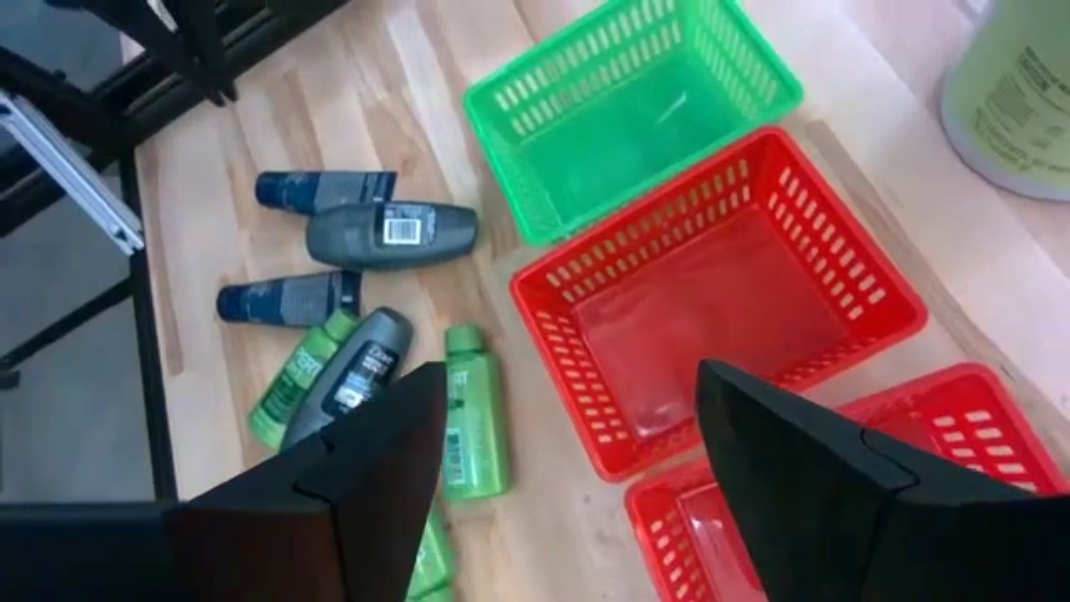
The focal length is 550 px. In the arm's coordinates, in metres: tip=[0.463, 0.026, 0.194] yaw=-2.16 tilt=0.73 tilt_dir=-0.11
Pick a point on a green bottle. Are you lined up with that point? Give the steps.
Green bottle: at (325, 336)
Where the gripper would land if lowered straight down: (696, 431)
Offset right in the picture ~ -0.223 m
Offset up in the picture ~ 0.060 m
Picture right, in the arm's axes = (cos(yaw), sin(yaw)) = (cos(-2.16), sin(-2.16)) = (-0.556, -0.831)
Picture up, in the arm's axes = (-sin(yaw), cos(yaw)) = (0.831, -0.556)
Move = offset right * picture right + offset up * picture up = -0.223 * (-0.556, -0.831) + 0.060 * (0.831, -0.556) = (0.174, 0.152) m
Target = tip + move = (0.463, 0.026) + (0.174, 0.152) = (0.637, 0.178) m
Distance to move = sqrt(0.174**2 + 0.152**2) = 0.231 m
Lined up (within 0.02 m)? 0.231 >= 0.02, so no
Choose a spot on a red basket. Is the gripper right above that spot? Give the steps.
Red basket: at (733, 273)
Where the gripper would land if lowered straight down: (696, 431)
Offset right in the picture ~ 0.026 m
Offset up in the picture ~ 0.084 m
Picture right, in the arm's axes = (cos(yaw), sin(yaw)) = (cos(-2.16), sin(-2.16)) = (-0.556, -0.831)
Picture up, in the arm's axes = (-sin(yaw), cos(yaw)) = (0.831, -0.556)
Move = offset right * picture right + offset up * picture up = 0.026 * (-0.556, -0.831) + 0.084 * (0.831, -0.556) = (0.055, -0.068) m
Target = tip + move = (0.463, 0.026) + (0.055, -0.068) = (0.518, -0.042) m
Distance to move = sqrt(0.055**2 + (-0.068)**2) = 0.087 m
Lined up (within 0.02 m)? 0.087 >= 0.02, so no
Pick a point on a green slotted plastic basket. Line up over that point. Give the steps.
Green slotted plastic basket: at (659, 77)
Where the gripper would land if lowered straight down: (696, 431)
Offset right in the picture ~ -0.005 m
Offset up in the picture ~ 0.216 m
Picture right, in the arm's axes = (cos(yaw), sin(yaw)) = (cos(-2.16), sin(-2.16)) = (-0.556, -0.831)
Picture up, in the arm's axes = (-sin(yaw), cos(yaw)) = (0.831, -0.556)
Move = offset right * picture right + offset up * picture up = -0.005 * (-0.556, -0.831) + 0.216 * (0.831, -0.556) = (0.182, -0.116) m
Target = tip + move = (0.463, 0.026) + (0.182, -0.116) = (0.645, -0.090) m
Distance to move = sqrt(0.182**2 + (-0.116)**2) = 0.216 m
Lined up before moving (within 0.02 m)? 0.216 >= 0.02, so no
